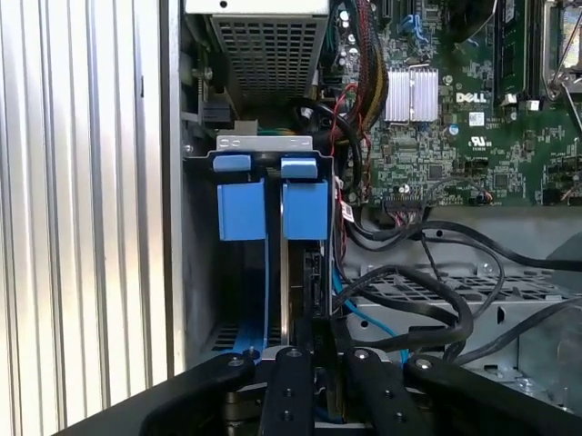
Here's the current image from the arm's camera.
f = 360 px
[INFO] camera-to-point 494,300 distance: 24 centimetres.
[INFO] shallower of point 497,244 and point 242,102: Point 242,102.
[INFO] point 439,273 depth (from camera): 31 centimetres.
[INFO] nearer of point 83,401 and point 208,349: Point 208,349.
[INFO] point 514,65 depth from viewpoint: 29 centimetres.
